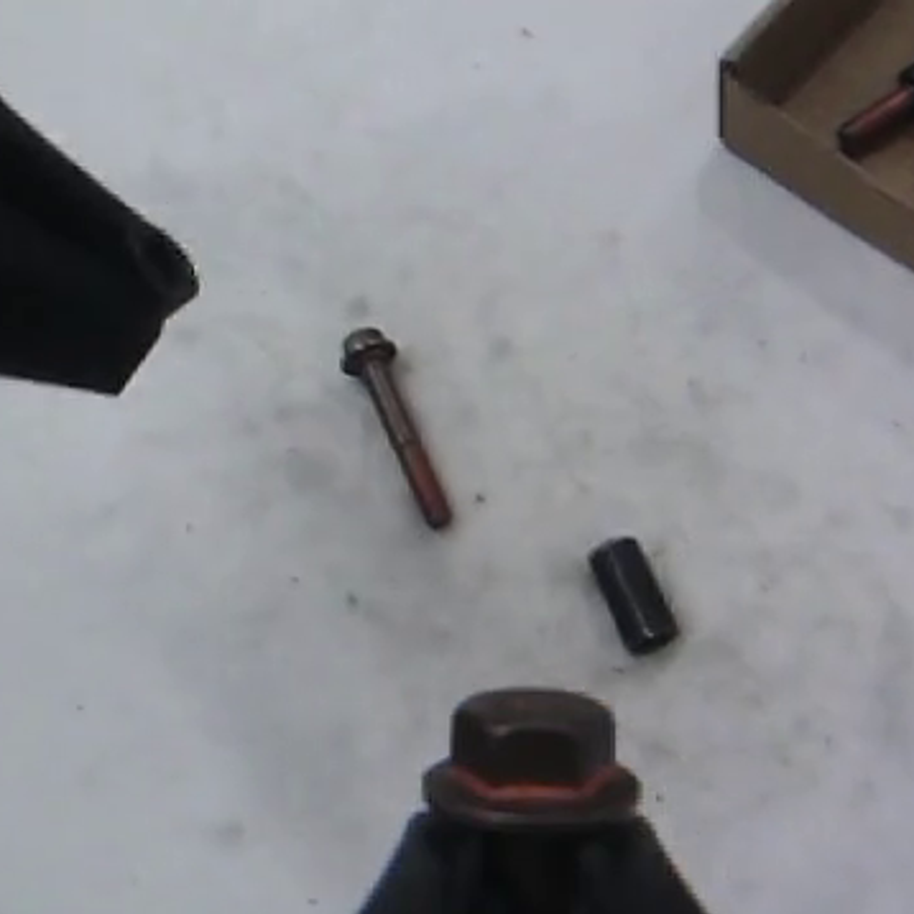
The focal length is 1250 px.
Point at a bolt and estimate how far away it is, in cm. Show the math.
Location: (366, 351)
Edge pixels: (359, 329), (424, 520)
Apparent size = sqrt((424 - 359)^2 + (520 - 329)^2) = 202 px
Physical size ≈ 7.1 cm
Depth = focal length * physical size / apparent size = 1250 * 7.1 / 202 = 43.9 cm
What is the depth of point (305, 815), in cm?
39.3
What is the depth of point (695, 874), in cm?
37.6
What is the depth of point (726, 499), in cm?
41.7
